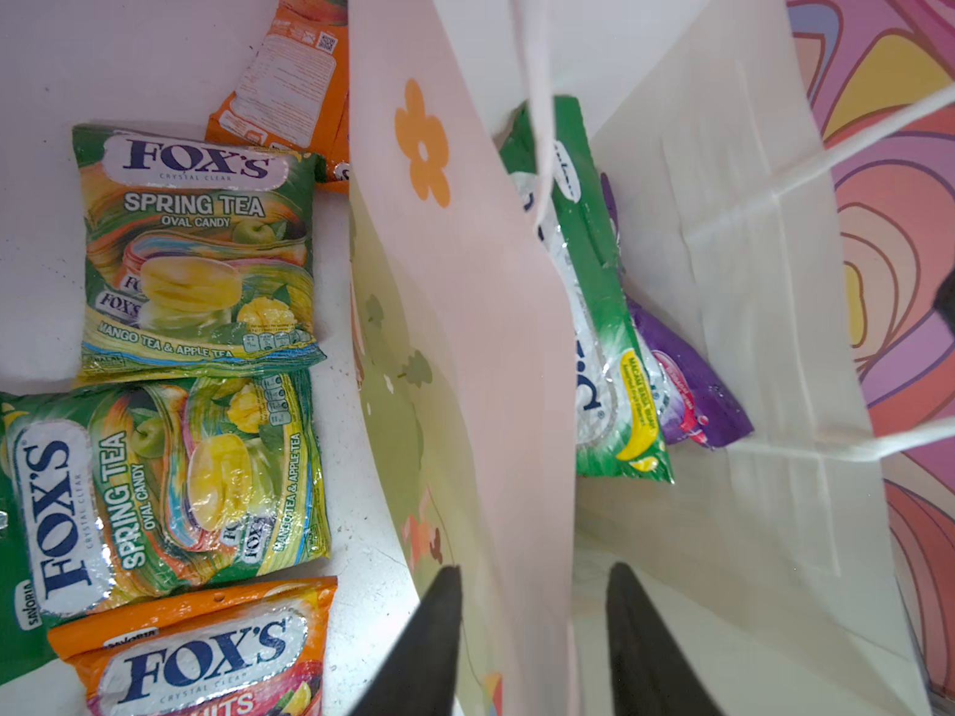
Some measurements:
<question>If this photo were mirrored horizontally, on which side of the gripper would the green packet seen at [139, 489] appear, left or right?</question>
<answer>right</answer>
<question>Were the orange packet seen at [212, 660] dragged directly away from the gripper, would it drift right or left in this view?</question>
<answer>left</answer>
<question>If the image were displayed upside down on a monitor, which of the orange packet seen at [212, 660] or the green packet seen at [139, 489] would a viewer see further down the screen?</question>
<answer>the green packet</answer>
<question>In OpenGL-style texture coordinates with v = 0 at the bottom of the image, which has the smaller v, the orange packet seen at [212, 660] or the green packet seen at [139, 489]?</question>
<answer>the orange packet</answer>
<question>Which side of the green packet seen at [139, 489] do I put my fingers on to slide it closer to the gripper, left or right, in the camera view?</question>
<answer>left</answer>
